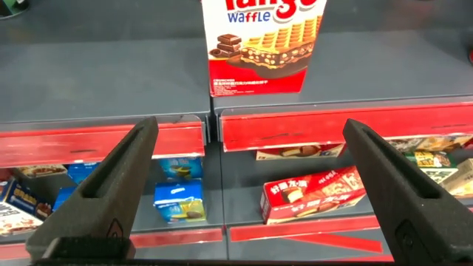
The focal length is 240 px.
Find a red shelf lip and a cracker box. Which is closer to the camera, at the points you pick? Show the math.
Red shelf lip: pixel (256, 131), depth ≈ 25.0 cm
Cracker box: pixel (261, 32), depth ≈ 19.8 cm
Compare the depths: 19.8 < 25.0
Answer: cracker box
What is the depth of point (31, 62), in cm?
29.5
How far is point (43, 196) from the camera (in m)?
0.577
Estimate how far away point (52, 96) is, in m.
0.261
